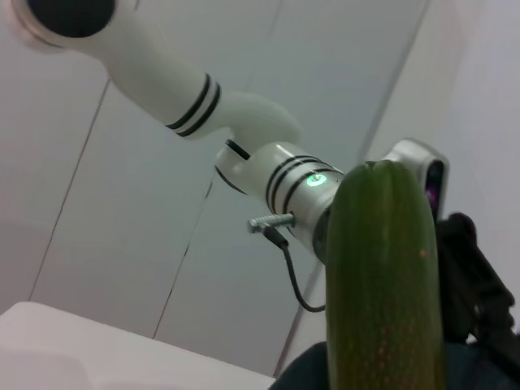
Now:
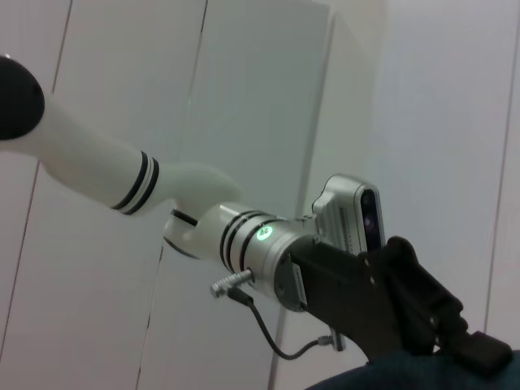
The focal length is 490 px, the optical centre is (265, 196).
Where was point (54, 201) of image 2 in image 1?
[116, 116]
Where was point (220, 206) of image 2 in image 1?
[276, 145]
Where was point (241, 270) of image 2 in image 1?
[283, 212]
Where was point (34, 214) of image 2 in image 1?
[96, 125]
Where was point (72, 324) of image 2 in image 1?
[116, 237]
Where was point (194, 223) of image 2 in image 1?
[246, 157]
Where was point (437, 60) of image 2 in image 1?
out of view
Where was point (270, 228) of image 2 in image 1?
[323, 177]
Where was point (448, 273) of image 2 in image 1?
[502, 262]
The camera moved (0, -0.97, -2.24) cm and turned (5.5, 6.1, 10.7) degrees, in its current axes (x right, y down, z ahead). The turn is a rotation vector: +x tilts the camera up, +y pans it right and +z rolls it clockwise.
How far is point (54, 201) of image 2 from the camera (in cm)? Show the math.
Match in image 1: (116, 116)
Lens distortion: small
Corrected for the turn = (116, 116) rotated by (-5.5, -6.1, -10.7) degrees = (50, 196)
Shift in y = 196 - 201 = -5 px, too small to triangulate
Depth: about 105.5 cm
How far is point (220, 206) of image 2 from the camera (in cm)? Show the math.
Match in image 1: (276, 145)
Lens distortion: small
Corrected for the turn = (276, 145) rotated by (-5.5, -6.1, -10.7) degrees = (219, 196)
Shift in y = 196 - 206 = -10 px
Pixels from centre = 196 - 196 = 0 px
Depth = (focal length * move down - pixels from centre * move ahead) / shift = (490 * (-0.97) - 0 * (-2.24)) / (-10) = (-475.3 - 0) / (-10) = -475.3 / (-10) = 47.5 cm
